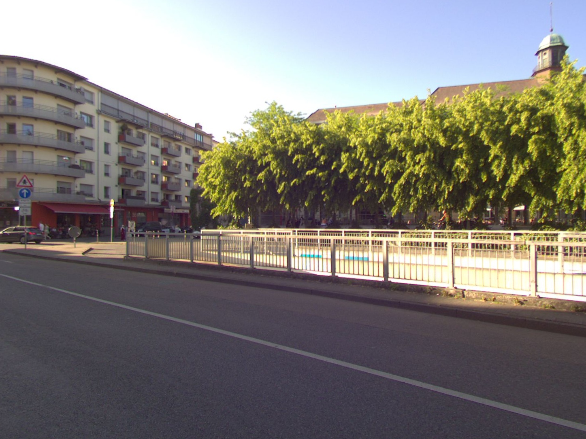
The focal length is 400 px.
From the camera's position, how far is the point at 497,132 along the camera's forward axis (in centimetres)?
1750

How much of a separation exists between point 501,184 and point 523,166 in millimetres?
1326

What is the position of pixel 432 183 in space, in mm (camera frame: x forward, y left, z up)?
(18912, -6468, 1620)

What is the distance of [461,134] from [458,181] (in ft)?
6.74

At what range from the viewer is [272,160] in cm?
2372

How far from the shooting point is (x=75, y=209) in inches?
1786

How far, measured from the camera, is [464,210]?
18.5m

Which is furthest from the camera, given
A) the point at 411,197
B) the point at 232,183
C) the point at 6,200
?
the point at 6,200

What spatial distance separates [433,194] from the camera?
19.6m

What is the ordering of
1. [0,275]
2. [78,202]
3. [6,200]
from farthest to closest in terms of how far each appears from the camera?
[78,202] → [6,200] → [0,275]

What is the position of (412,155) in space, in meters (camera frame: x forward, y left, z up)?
(19.29, -5.68, 2.97)

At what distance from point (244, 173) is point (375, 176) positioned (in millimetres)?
8175

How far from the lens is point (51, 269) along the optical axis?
46.6ft

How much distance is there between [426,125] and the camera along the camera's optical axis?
18.9m

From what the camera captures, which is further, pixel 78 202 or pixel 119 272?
pixel 78 202

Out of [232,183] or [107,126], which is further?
[107,126]

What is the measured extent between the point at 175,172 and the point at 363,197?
4938cm

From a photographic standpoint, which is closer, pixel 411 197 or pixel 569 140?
pixel 569 140

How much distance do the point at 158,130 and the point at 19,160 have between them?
2427 centimetres

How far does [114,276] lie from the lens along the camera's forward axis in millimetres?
12099

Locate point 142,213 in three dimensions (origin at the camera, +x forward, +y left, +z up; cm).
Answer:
(5907, 2218, 81)

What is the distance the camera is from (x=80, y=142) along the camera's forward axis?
47.7 meters

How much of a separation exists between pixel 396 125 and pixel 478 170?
480 centimetres
